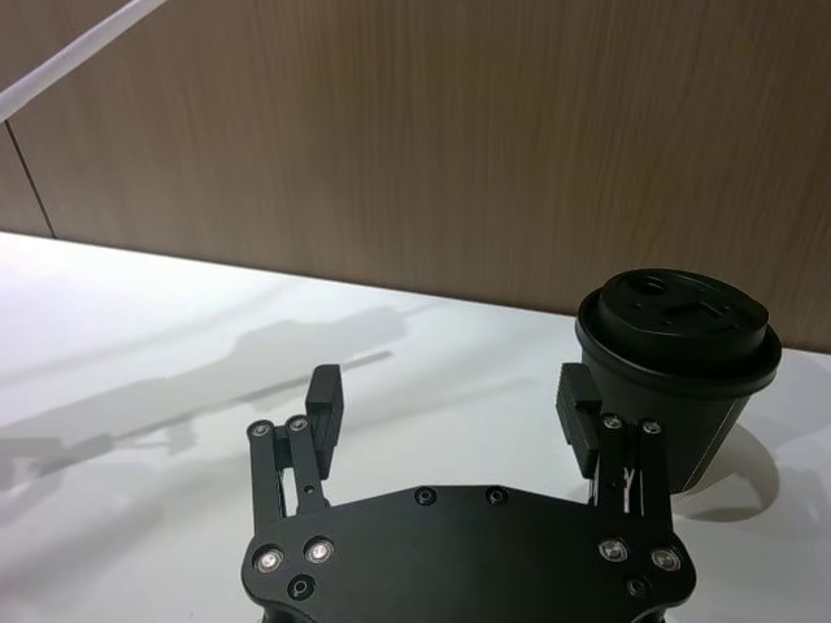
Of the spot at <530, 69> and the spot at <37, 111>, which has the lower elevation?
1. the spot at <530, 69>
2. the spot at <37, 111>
2. the spot at <37, 111>
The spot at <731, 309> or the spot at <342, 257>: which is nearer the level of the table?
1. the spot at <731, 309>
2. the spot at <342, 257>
2. the spot at <342, 257>
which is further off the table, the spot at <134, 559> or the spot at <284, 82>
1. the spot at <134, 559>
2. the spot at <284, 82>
2. the spot at <284, 82>
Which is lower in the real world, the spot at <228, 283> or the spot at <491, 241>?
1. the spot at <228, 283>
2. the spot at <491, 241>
1. the spot at <228, 283>
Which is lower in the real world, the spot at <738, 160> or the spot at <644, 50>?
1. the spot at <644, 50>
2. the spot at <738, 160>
2. the spot at <738, 160>
